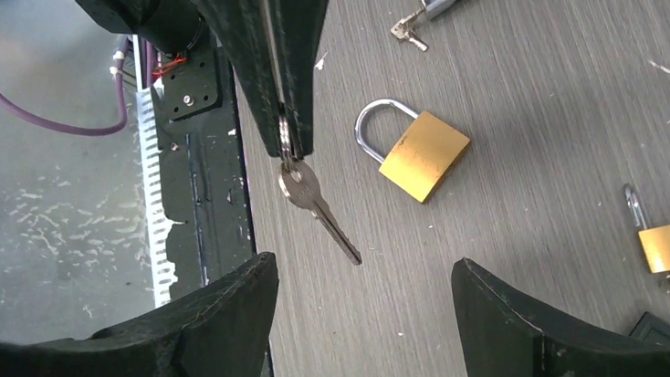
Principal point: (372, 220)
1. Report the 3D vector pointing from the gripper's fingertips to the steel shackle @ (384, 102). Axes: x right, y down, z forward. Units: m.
0.015, -0.124, 0.211
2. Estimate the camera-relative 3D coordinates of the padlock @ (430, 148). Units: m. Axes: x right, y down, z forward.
0.049, -0.060, 0.329
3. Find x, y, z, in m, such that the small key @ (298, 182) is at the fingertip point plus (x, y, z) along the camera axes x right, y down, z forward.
-0.021, -0.029, -0.021
